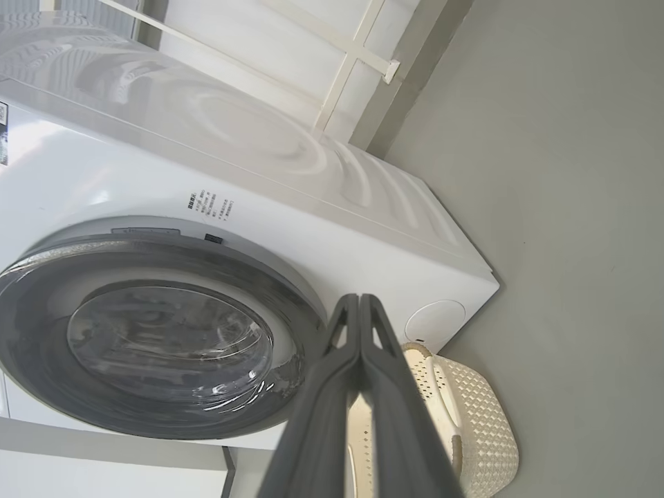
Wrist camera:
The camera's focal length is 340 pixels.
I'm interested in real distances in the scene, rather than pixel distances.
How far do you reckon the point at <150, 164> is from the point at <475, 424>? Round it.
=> 0.47 metres
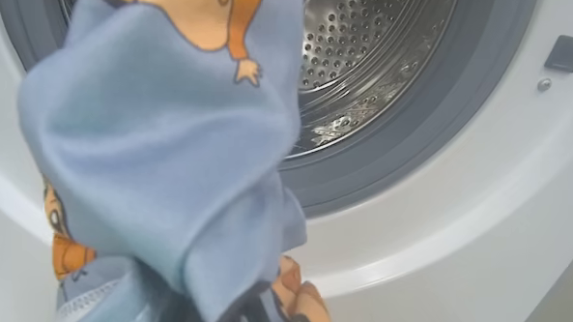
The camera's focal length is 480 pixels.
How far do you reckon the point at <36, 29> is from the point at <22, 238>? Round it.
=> 0.16 metres
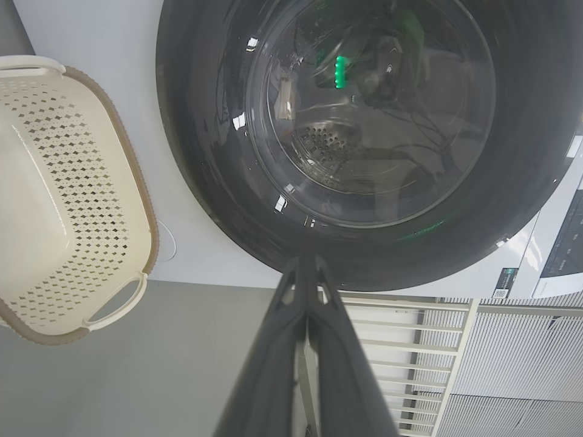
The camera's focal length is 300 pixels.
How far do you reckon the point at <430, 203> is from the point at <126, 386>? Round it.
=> 0.63 metres
